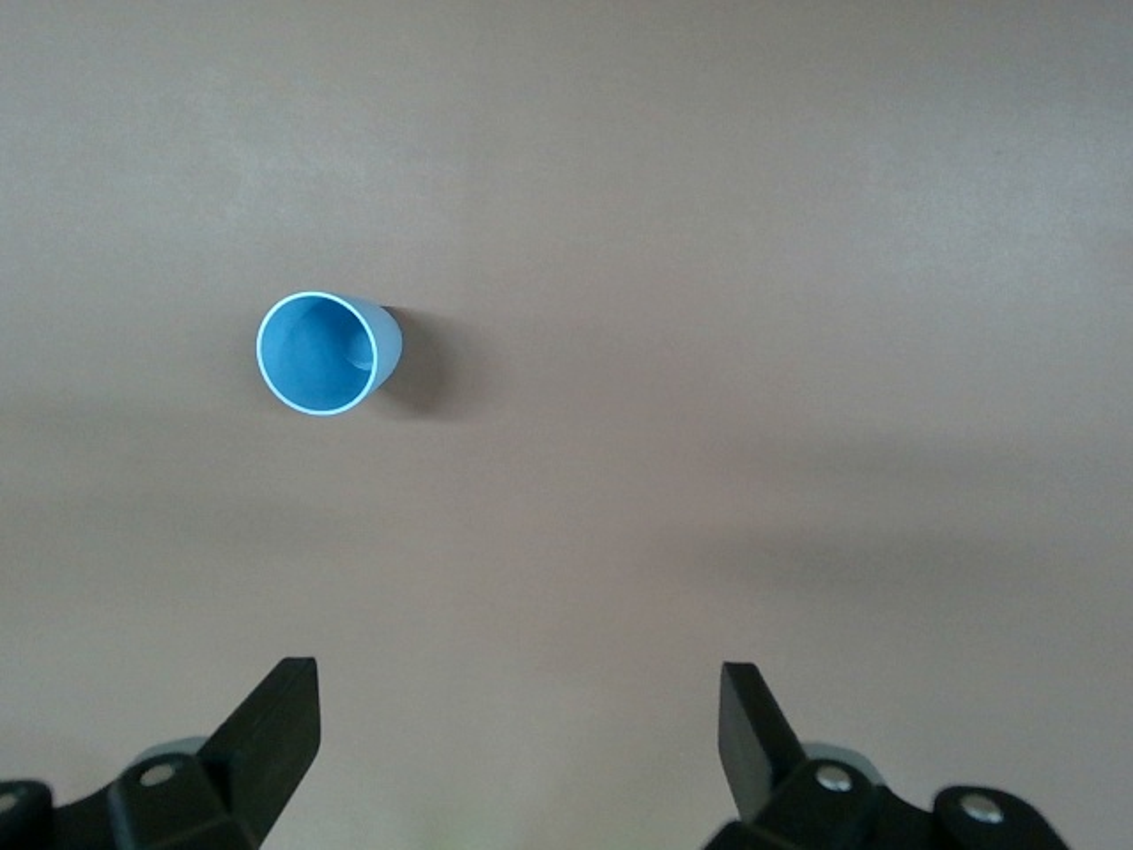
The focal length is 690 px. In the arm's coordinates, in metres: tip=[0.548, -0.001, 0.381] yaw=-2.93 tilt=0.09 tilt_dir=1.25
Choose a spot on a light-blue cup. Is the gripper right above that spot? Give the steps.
Light-blue cup: at (328, 346)
Spot straight below the gripper: (573, 411)
Error right in the image ≈ -0.188 m
Error up in the image ≈ 0.054 m
Image right, in the arm's axes = (cos(yaw), sin(yaw)) = (cos(-2.93), sin(-2.93)) = (-0.978, -0.210)
Image up, in the arm's axes = (-sin(yaw), cos(yaw)) = (0.210, -0.978)
Move = error right × image right + error up × image up = -0.188 × (-0.978, -0.210) + 0.054 × (0.210, -0.978) = (0.195, -0.013) m
Goal = tip + move = (0.548, -0.001) + (0.195, -0.013) = (0.743, -0.014) m
Distance to move = √(0.195² + (-0.013)²) = 0.195 m
Lined up (within 0.02 m)? 0.195 ≥ 0.02, so no
